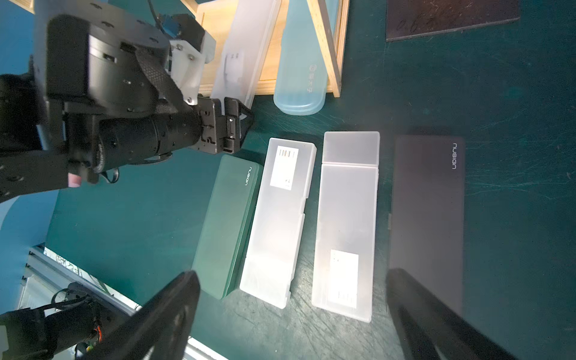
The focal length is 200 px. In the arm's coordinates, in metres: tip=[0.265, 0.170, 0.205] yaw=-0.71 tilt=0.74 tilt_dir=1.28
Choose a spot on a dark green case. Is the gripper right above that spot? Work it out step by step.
Dark green case: at (237, 184)
Going straight down, the gripper lands at: (336, 243)
Gap right in the image ≈ -0.149 m
Gap up in the image ≈ 0.079 m
Image right, in the arm's axes = (cos(yaw), sin(yaw)) = (cos(-0.71), sin(-0.71)) = (0.758, -0.652)
Image up, in the arm's axes = (-sin(yaw), cos(yaw)) = (0.652, 0.758)
Move = gap right · image right + gap up · image up = -0.149 · (0.758, -0.652) + 0.079 · (0.652, 0.758) = (-0.061, 0.157) m
Target = tip + move = (0.265, 0.170) + (-0.061, 0.157) = (0.204, 0.327) m
Distance to move = √((-0.061)² + 0.157²) = 0.168 m
Lined up (within 0.02 m)? 0.168 ≥ 0.02, so no
